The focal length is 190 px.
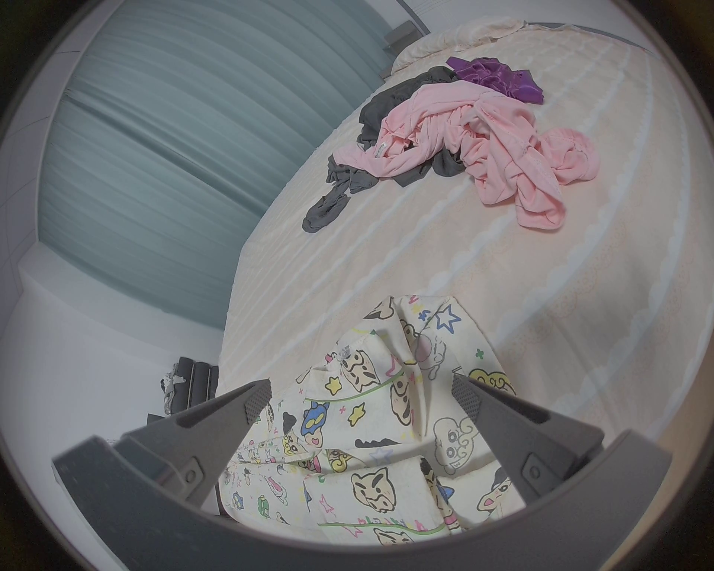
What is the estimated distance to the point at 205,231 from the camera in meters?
1.333

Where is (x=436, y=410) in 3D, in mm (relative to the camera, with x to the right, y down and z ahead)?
(68, 105, 139)

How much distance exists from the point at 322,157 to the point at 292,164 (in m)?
0.652

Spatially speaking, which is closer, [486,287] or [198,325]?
[486,287]

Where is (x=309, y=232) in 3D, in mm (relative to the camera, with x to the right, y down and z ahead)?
(-113, -133, 454)

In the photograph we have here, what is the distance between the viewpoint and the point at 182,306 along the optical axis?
164.5 cm

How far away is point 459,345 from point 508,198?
0.535 ft

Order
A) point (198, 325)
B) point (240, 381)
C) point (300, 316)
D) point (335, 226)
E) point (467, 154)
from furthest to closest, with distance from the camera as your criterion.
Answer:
point (198, 325) → point (240, 381) → point (335, 226) → point (300, 316) → point (467, 154)

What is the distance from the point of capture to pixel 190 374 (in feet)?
4.673

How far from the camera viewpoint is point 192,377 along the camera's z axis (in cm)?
142.2

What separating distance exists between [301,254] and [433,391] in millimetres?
396

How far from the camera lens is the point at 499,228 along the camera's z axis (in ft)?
0.526

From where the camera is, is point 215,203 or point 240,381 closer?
point 240,381

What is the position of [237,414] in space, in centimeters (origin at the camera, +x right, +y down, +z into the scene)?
(-4.7, 5.1, 6.0)

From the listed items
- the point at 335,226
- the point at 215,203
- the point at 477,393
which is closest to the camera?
the point at 477,393

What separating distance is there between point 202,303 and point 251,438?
2.066 m

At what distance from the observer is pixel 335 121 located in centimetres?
112.9

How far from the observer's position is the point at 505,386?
109 millimetres

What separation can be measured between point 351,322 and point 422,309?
10.2 centimetres

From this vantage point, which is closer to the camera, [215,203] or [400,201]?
[400,201]

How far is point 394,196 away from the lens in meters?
0.297

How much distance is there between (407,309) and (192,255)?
78.14 inches

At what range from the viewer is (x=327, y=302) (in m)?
0.303
